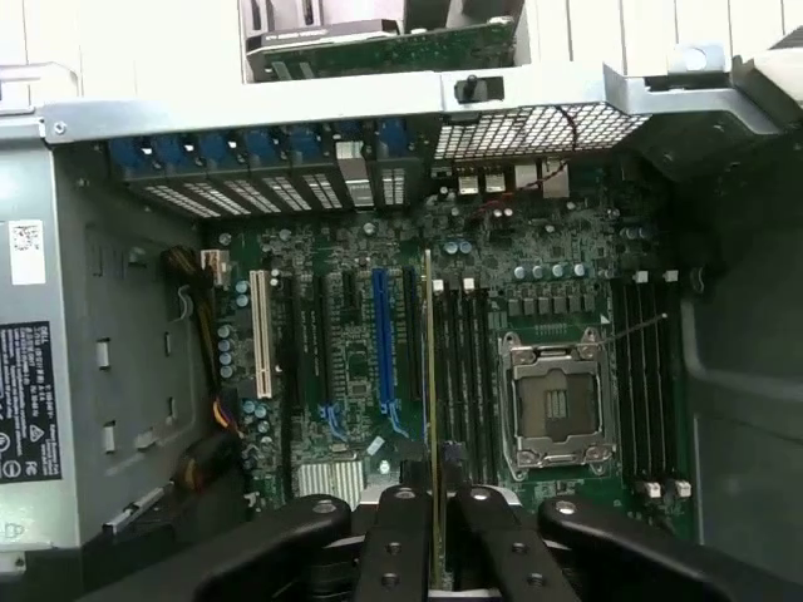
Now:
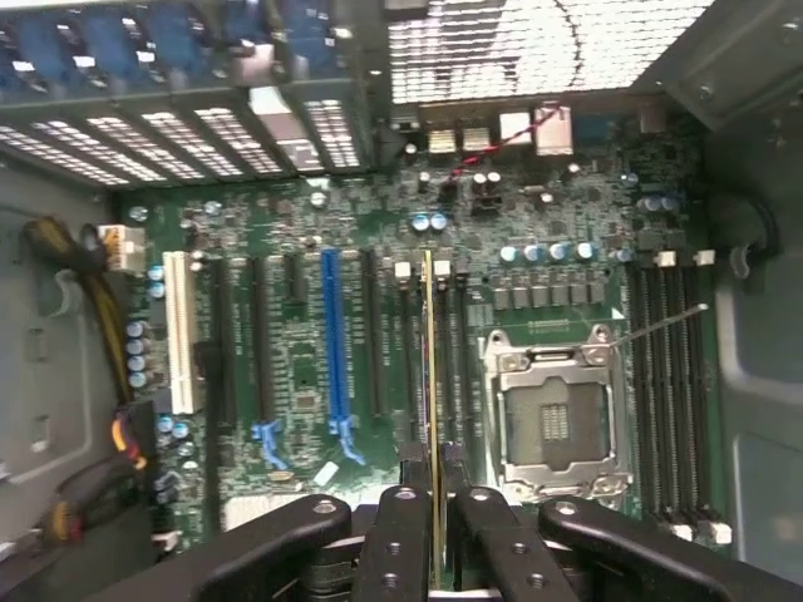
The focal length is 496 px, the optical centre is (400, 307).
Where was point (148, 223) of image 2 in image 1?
[232, 247]
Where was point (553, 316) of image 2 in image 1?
[555, 321]
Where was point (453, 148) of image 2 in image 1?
[477, 190]
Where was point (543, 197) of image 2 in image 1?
[547, 228]
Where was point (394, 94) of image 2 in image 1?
[436, 154]
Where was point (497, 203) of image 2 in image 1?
[511, 233]
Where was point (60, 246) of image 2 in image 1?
[189, 270]
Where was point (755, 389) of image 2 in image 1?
[709, 377]
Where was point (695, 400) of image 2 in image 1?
[665, 387]
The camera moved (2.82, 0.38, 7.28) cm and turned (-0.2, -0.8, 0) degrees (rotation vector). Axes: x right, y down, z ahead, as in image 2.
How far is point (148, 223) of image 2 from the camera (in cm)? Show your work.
Match in image 1: (232, 247)
Lens distortion: small
With the camera's turn undone = (232, 247) rotated by (0.2, 0.8, 0) degrees = (240, 246)
Disparity in x = 240 - 148 = 92 px
Pixels from centre = 240 - 400 = -160 px
Depth = (focal length · move right - pixels from centre · move ahead) / disparity = (496 · 2.82 - (-160) · 7.28) / 92 = (1398.72 - (-1164.8)) / 92 = 2563.52 / 92 = 27.9 cm
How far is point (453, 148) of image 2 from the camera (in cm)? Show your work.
Match in image 1: (477, 190)
Lens distortion: small
With the camera's turn undone = (477, 190) rotated by (0.2, 0.8, 0) degrees = (484, 188)
Disparity in y = 188 - 148 = 40 px
Pixels from centre = 188 - 307 = -119 px
Depth = (focal length · move down - pixels from centre · move ahead) / disparity = (496 · 0.38 - (-119) · 7.28) / 40 = (188.48 - (-866.32)) / 40 = 1054.8 / 40 = 26.4 cm
